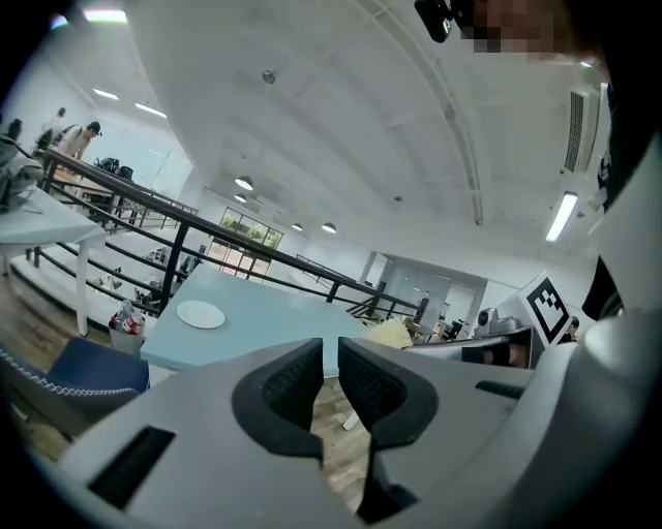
Prompt: How far from the camera would you say point (459, 228) is? Reply in plain English.
Response: The camera is separated from point (459, 228) by 3.51 m.

Prompt: Let me know the depth of point (308, 166). Reply in plain English.
Response: The depth of point (308, 166) is 4.30 m.

Prompt: depth of point (340, 174)
Reply in plain English.
Response: The distance between the lens and point (340, 174) is 4.19 m.

Prompt: What depth would a depth sensor at the camera report for point (439, 299)? Reply in plain English.
Response: The camera depth at point (439, 299) is 4.67 m.

Prompt: What is the distance between the camera and point (474, 258)? Reply in plain English.
Response: The estimated depth of point (474, 258) from the camera is 3.16 m.

Prompt: Compute the norm of the vector from point (474, 258) to point (194, 172). Reply in plain English.
Response: The distance separating point (474, 258) and point (194, 172) is roughly 8.44 m.

